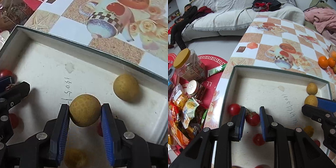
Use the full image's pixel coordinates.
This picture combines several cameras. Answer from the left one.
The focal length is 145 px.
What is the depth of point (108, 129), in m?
0.087
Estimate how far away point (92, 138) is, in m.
0.137
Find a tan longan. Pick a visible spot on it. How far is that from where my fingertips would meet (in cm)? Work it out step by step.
Where the fingertips would meet: pixel (85, 112), depth ≈ 12.9 cm
Tan longan: pixel (85, 110), depth ≈ 10.7 cm
Forward = object depth - fingertip depth = 10.7 - 12.9 = -2.2 cm
Right of the fingertips ≈ -0.1 cm
Down from the fingertips ≈ -0.7 cm
Distance = √(forward² + right² + down²) = √((-2.2)² + (-0.1)² + (-0.7)²) = 2.3 cm
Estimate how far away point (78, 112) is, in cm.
10.8
